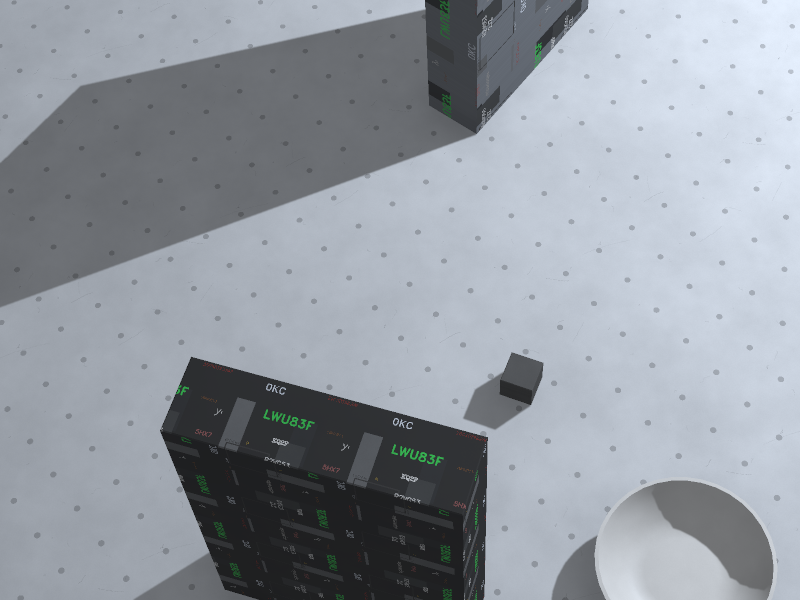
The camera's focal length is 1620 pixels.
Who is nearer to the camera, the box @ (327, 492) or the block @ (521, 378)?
the box
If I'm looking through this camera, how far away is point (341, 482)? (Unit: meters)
1.01 meters
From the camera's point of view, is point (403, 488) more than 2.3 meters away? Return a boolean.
false
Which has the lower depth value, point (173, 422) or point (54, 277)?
point (173, 422)
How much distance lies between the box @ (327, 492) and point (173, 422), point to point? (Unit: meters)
0.11 meters
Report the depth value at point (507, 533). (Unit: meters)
1.31 meters
